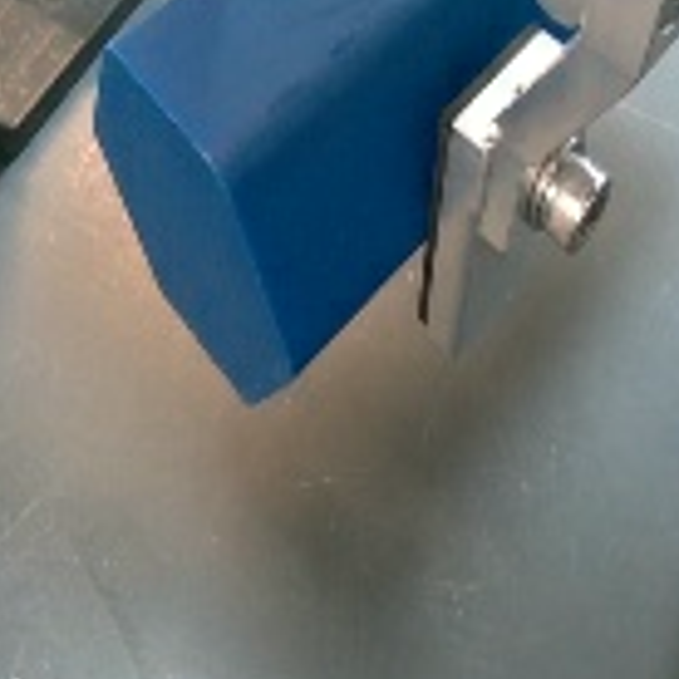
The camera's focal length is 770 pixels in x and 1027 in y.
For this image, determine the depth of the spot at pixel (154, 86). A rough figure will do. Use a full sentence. The range from the camera to the spot at pixel (154, 86) is 10 cm.
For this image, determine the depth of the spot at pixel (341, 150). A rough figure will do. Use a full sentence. The range from the camera to the spot at pixel (341, 150) is 11 cm.
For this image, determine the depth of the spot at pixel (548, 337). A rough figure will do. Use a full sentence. The range from the camera to the spot at pixel (548, 337) is 20 cm.
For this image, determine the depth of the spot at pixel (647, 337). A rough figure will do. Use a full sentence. The range from the camera to the spot at pixel (647, 337) is 20 cm.
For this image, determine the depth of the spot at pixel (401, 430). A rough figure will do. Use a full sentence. The range from the camera to the spot at pixel (401, 430) is 19 cm.
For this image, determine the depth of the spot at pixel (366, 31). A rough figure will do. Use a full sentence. The range from the camera to the spot at pixel (366, 31) is 11 cm.
